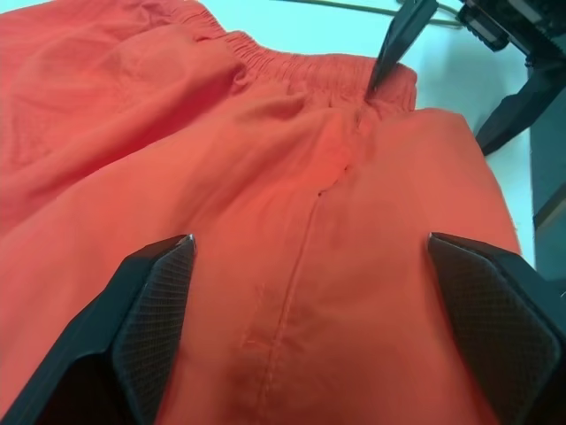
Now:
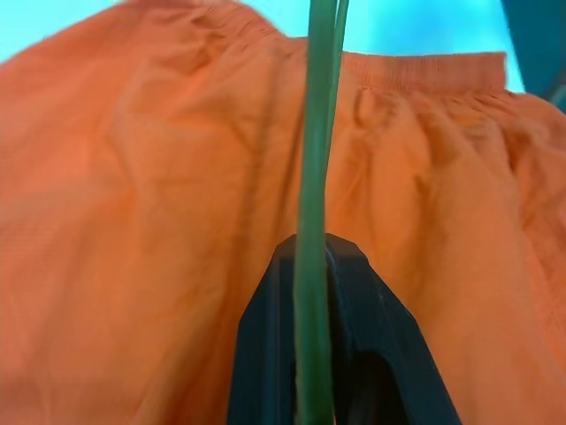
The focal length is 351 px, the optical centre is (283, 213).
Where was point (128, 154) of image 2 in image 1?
[122, 66]
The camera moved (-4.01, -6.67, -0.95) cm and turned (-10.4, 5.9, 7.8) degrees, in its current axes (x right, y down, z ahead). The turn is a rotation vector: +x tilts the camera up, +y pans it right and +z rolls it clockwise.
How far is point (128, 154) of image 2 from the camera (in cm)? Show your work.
Same point in image 1: (122, 66)
Lens distortion: small
Without the rotation = (122, 66) rotated by (10.4, -5.9, -7.8) degrees = (30, 3)
Shift in y = 3 − 154 = -151 px
Pixels from centre = 3 − 213 = -210 px
Depth = (focal length × move down − pixels from centre × move ahead) ÷ shift = (351 × (-6.67) − (-210) × (-0.95)) ÷ (-151) = (-2341.17 − 199.5) ÷ (-151) = -2540.67 ÷ (-151) = 16.8 cm
